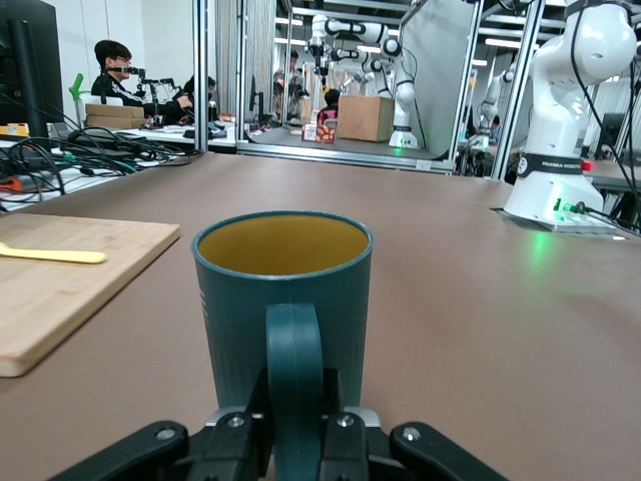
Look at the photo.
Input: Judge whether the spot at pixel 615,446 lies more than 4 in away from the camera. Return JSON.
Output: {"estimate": true}
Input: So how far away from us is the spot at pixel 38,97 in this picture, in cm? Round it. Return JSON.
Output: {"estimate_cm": 93}
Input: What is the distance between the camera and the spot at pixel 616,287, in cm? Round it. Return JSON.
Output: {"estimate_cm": 53}
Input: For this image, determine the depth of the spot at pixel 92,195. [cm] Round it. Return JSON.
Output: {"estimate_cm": 76}
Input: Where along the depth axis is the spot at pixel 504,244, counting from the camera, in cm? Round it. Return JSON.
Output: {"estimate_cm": 69}
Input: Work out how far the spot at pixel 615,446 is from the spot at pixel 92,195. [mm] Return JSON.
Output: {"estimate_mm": 853}
